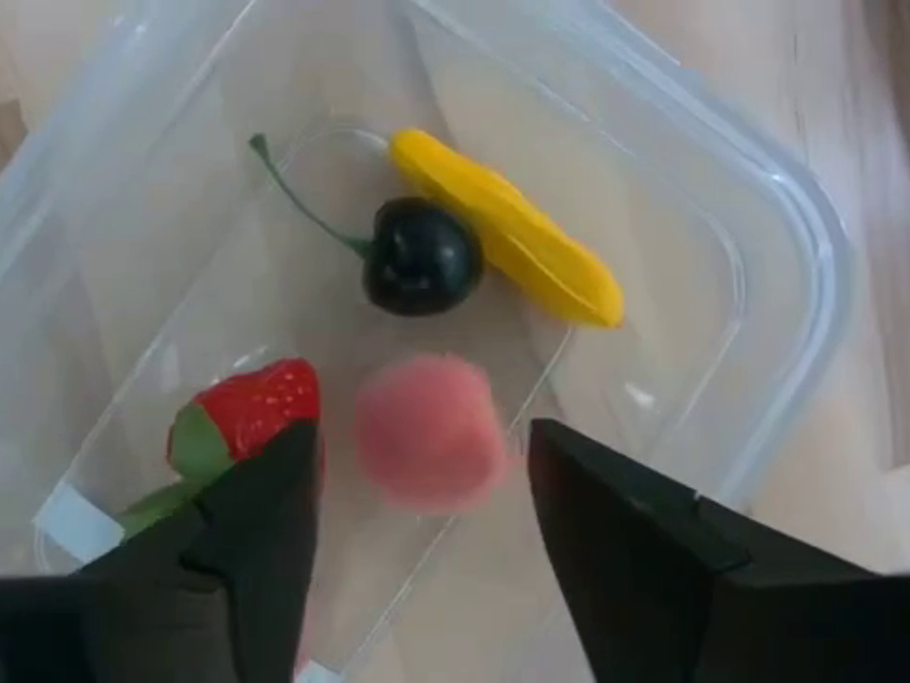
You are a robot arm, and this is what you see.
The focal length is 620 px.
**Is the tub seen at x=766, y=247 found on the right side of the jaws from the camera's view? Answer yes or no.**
Yes

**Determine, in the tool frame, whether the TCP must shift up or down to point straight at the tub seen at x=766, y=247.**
up

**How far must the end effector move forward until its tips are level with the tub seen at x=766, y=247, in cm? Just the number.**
5.6

